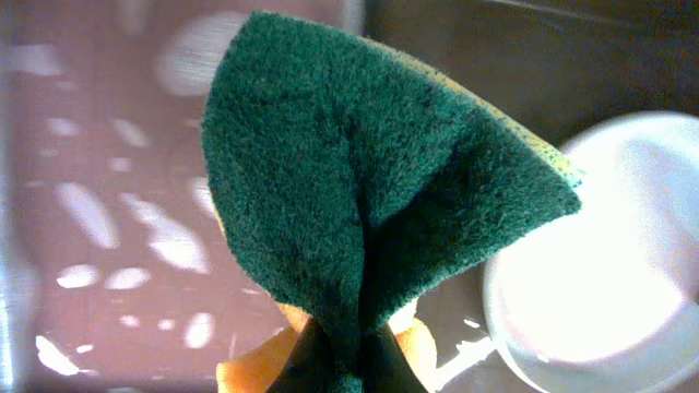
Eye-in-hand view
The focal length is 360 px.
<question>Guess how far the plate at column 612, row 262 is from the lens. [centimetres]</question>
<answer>23.0 centimetres.</answer>
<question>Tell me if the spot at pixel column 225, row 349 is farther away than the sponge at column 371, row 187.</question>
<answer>Yes.</answer>
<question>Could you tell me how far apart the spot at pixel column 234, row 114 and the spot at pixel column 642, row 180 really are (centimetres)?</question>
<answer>25.6 centimetres.</answer>
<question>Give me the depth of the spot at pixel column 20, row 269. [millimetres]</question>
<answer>186 millimetres.</answer>
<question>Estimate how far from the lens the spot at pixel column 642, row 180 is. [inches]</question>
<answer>8.8 inches.</answer>
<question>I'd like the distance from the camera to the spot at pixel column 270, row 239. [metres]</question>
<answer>0.081 metres.</answer>
